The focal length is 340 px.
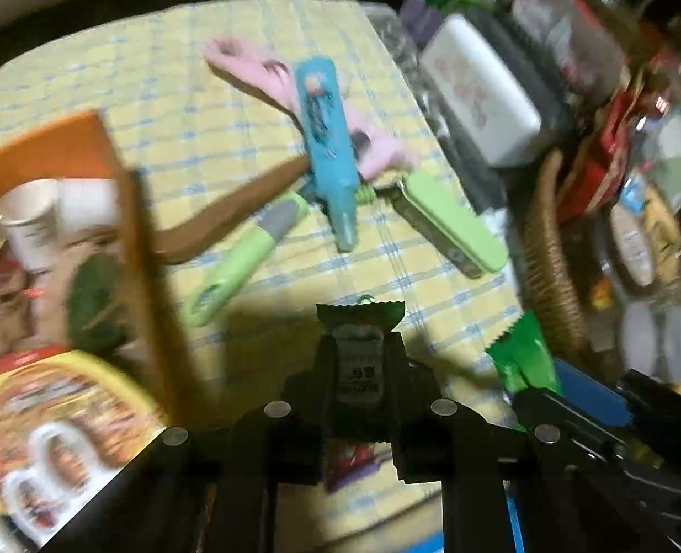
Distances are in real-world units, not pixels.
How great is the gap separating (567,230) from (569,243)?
0.053ft

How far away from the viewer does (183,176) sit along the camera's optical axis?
24.3 centimetres

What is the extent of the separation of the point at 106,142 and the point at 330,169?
0.522ft

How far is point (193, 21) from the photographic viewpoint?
0.29 metres

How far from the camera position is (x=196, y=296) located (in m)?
0.22

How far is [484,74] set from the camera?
0.882 feet

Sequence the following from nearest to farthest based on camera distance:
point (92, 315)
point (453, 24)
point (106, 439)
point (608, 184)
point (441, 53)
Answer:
1. point (106, 439)
2. point (92, 315)
3. point (608, 184)
4. point (453, 24)
5. point (441, 53)

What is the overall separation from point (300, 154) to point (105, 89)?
0.745 ft

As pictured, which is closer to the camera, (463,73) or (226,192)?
(226,192)

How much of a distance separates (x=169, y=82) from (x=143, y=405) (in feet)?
0.95

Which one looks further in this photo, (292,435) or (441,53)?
(441,53)

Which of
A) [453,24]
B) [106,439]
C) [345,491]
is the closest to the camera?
[106,439]

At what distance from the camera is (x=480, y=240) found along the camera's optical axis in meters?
0.25

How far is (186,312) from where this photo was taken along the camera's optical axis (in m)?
0.21

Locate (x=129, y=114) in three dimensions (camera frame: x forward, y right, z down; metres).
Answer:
(0.245, -0.199, -0.145)

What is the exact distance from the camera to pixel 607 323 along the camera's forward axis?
247 millimetres

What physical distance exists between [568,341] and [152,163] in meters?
0.36

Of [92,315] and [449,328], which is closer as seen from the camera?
[92,315]

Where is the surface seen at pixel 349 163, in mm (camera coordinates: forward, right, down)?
(246, 6, -85)

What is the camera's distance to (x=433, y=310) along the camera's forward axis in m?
0.27

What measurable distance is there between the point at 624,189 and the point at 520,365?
0.30 meters

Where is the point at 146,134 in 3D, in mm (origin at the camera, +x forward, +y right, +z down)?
(244, -172, -121)

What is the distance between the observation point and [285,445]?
74 millimetres
